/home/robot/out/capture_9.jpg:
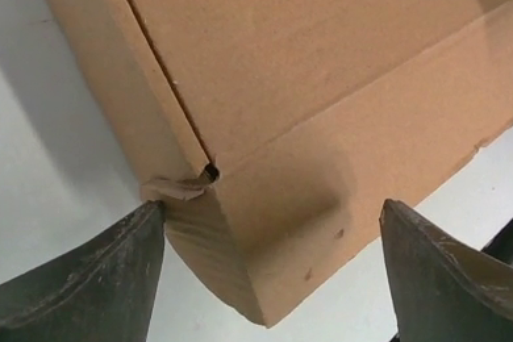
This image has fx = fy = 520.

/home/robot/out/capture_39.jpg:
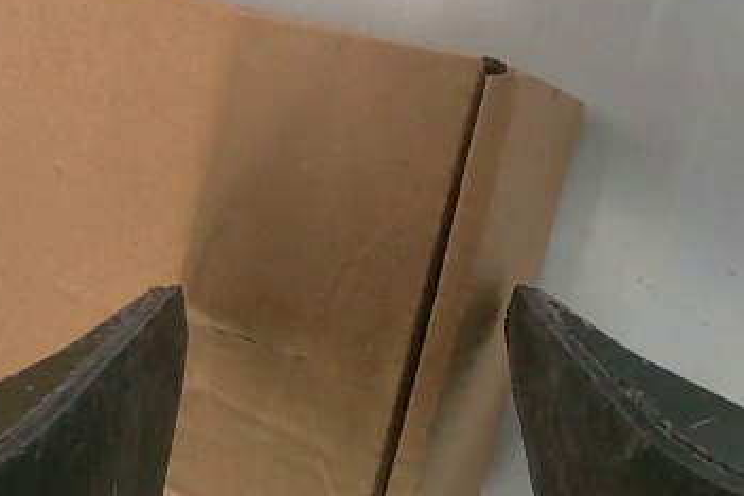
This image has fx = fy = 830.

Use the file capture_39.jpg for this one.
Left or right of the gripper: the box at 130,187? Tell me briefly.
Left, as far as I can tell.
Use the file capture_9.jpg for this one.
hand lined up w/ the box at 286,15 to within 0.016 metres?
No.
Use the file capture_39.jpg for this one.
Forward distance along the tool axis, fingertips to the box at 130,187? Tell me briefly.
Looks like 0.028 metres.
